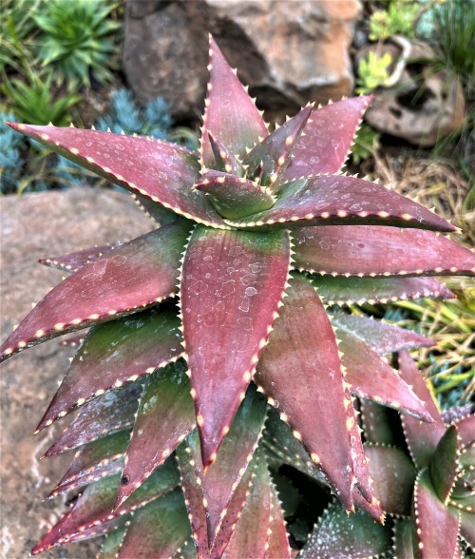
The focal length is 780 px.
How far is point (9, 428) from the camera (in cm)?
117.1
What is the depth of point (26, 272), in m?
1.329
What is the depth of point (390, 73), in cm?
176.5
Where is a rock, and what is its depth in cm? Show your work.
Location: (417, 99)
Edges: (382, 45), (442, 138)
Size in the image = sqrt((442 - 382)^2 + (138 - 45)^2) = 111 px
Actual size ≈ 25.0 cm
Distance = focal length * actual size / size in the image = 780 * 25.0 / 111 = 175.7 cm
